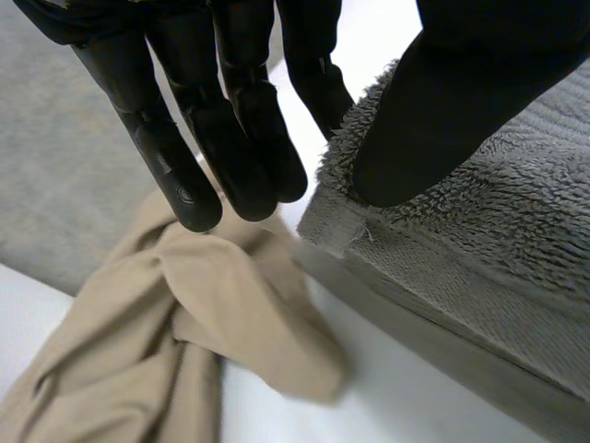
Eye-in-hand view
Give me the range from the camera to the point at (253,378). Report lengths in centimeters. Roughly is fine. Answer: Approximately 23 cm.
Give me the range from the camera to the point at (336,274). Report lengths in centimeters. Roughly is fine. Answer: Approximately 24 cm.
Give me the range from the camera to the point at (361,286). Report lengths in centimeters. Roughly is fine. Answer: Approximately 22 cm.
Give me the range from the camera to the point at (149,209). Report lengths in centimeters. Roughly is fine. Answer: Approximately 32 cm.
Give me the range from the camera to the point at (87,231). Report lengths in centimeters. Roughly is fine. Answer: Approximately 60 cm.
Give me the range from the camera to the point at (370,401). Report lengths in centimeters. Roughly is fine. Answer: Approximately 18 cm.
